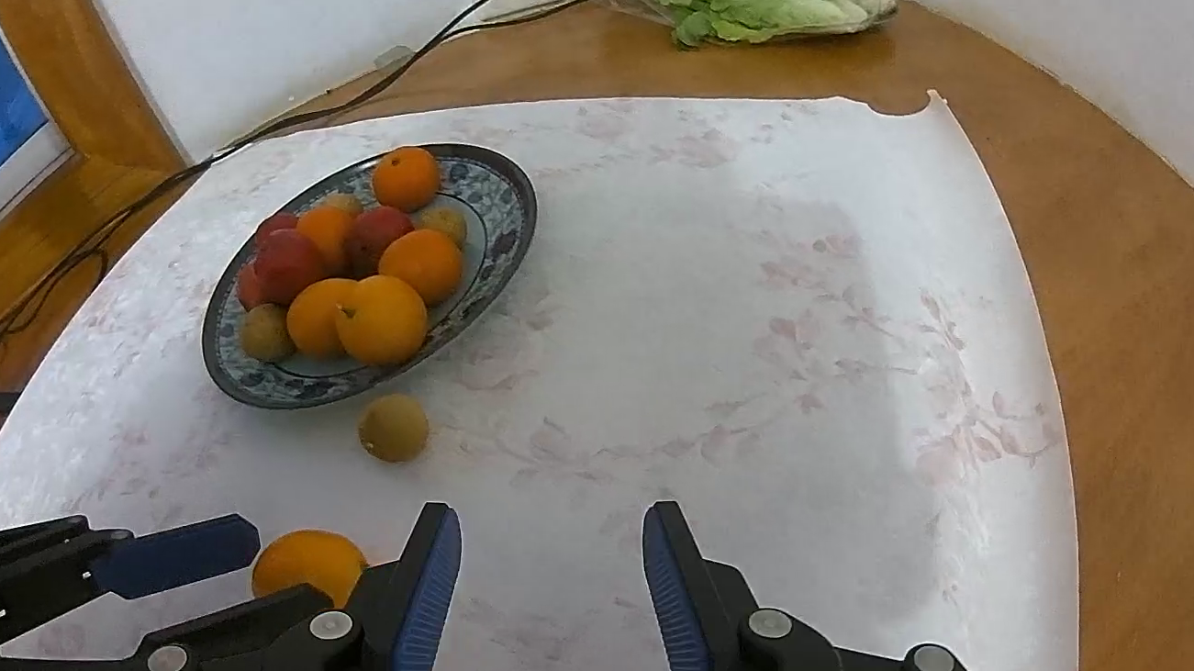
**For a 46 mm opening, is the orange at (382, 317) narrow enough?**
Yes

